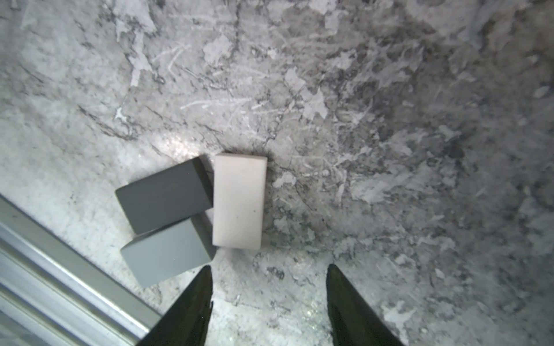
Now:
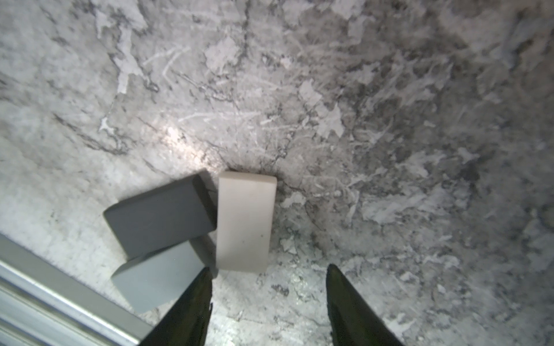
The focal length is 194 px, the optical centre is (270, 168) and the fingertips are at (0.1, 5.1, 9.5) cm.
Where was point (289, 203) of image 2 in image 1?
[281, 182]
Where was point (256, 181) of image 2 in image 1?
[247, 159]
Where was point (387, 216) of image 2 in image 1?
[376, 195]
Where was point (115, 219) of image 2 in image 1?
[124, 197]
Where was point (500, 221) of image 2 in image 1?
[492, 199]
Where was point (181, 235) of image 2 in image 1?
[183, 213]
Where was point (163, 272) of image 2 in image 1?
[165, 249]
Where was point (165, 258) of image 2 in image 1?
[168, 235]
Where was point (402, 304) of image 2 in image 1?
[401, 290]
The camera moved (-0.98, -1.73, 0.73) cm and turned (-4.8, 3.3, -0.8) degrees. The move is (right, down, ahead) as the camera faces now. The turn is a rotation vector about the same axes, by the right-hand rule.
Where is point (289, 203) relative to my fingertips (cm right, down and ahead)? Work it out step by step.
Same point in image 1: (281, 182)
Lens distortion: small
With the camera's turn undone = (281, 182) rotated by (4.8, -3.3, 0.8) degrees = (270, 166)
Shift in y = 166 - 203 = -37 px
Pixels from centre = 166 - 168 = -2 px
Depth = (focal length * move down - pixels from centre * move ahead) / shift = (194 * (-1.73) - (-2) * 0.73) / (-37) = (-335.62 - (-1.46)) / (-37) = -334.16 / (-37) = 9.0 cm
Right of the camera = (x - centre x) * depth / focal length = (289 - 270) * 9.0 / 194 = 0.9 cm
Down from the camera = (y - centre y) * depth / focal length = (203 - 168) * 9.0 / 194 = 1.6 cm
From the fingertips = (right, down, depth) - fingertips = (0.9, 1.6, 9.0) - (0.1, 5.1, 9.5) = (0.8, -3.5, -0.5) cm
Between the fingers? no
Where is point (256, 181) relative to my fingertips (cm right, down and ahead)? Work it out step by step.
Same point in image 1: (247, 159)
Lens distortion: small
With the camera's turn undone = (247, 159) rotated by (4.8, -3.3, 0.8) degrees = (236, 142)
Shift in y = 142 - 181 = -39 px
Pixels from centre = 142 - 168 = -26 px
Depth = (focal length * move down - pixels from centre * move ahead) / shift = (194 * (-1.73) - (-26) * 0.73) / (-39) = (-335.62 - (-18.98)) / (-39) = -316.64 / (-39) = 8.1 cm
Right of the camera = (x - centre x) * depth / focal length = (256 - 270) * 8.1 / 194 = -0.6 cm
Down from the camera = (y - centre y) * depth / focal length = (181 - 168) * 8.1 / 194 = 0.5 cm
From the fingertips = (right, down, depth) - fingertips = (-0.6, 0.5, 8.1) - (0.1, 5.1, 9.5) = (-0.7, -4.6, -1.4) cm
Between the fingers? no
